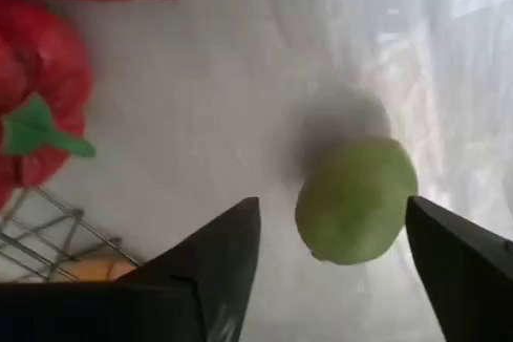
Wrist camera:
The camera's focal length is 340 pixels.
### From the camera's view, which side of the red bell pepper at (9, 89) should you push, right or left, to slide it away from the small green round fruit at (356, 199)? Answer in JSON.
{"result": "right"}

### If I drag the red bell pepper at (9, 89) straight away from the small green round fruit at (356, 199), which way does it move in the image, left or right? Answer in JSON.
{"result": "left"}

### If the red bell pepper at (9, 89) and the small green round fruit at (356, 199) swapped places, would the red bell pepper at (9, 89) end up closer to the camera than it is now? Answer in JSON.
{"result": "no"}

### Leaving out the nearer of the small green round fruit at (356, 199) and the red bell pepper at (9, 89) to the camera, is the small green round fruit at (356, 199) the one left? Answer in JSON.
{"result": "yes"}

